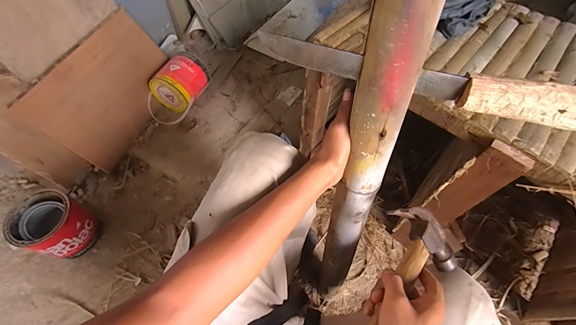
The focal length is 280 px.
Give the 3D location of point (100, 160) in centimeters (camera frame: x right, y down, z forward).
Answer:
(-62.0, -0.6, 92.2)

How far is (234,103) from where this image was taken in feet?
3.490

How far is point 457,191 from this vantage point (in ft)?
1.725

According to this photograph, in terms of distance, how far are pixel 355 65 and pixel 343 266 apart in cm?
44.9

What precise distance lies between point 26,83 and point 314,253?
0.892 metres

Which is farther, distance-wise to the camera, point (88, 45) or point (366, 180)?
point (88, 45)

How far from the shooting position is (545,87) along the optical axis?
0.302m

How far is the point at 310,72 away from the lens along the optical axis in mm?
621

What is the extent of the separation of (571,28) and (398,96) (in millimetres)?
562

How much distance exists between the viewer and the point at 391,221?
2.618 ft

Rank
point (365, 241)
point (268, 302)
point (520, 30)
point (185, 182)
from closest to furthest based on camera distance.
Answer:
1. point (268, 302)
2. point (520, 30)
3. point (365, 241)
4. point (185, 182)

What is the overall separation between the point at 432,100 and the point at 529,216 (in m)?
0.673

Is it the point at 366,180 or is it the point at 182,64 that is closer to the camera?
the point at 366,180

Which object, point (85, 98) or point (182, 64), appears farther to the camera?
point (182, 64)

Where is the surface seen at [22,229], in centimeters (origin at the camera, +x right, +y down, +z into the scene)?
(-67.0, 16.9, 70.5)

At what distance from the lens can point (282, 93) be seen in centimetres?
110.2

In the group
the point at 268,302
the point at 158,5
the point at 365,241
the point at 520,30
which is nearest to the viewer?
the point at 268,302

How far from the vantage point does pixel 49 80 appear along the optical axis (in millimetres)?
753

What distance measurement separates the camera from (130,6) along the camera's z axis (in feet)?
3.512

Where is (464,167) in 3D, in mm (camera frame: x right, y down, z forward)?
(298, 8, 474)

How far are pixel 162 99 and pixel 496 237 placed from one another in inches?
44.50

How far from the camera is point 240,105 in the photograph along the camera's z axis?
106.3cm

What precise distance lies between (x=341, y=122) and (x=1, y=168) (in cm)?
119.2
